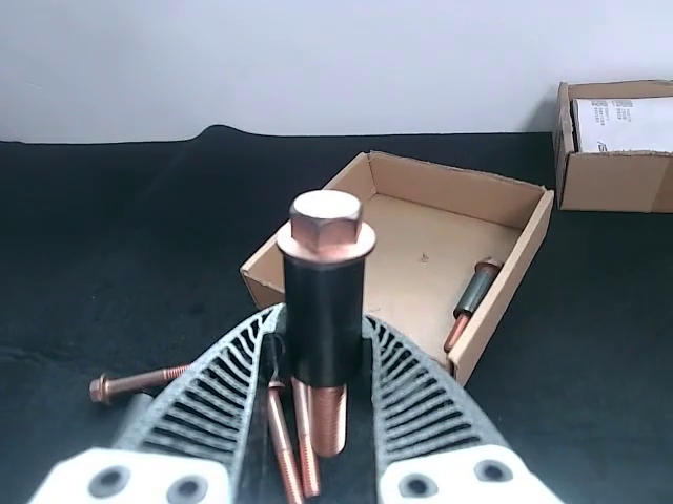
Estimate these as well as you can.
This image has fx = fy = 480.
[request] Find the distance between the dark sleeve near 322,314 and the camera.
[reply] Maybe 113 mm.
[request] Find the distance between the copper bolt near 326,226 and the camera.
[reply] Maybe 102 mm.
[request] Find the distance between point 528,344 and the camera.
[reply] Maybe 287 mm.
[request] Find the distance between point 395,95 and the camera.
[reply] Maybe 474 mm.
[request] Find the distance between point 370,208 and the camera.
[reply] Maybe 409 mm.
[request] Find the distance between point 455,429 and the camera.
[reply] Maybe 90 mm.
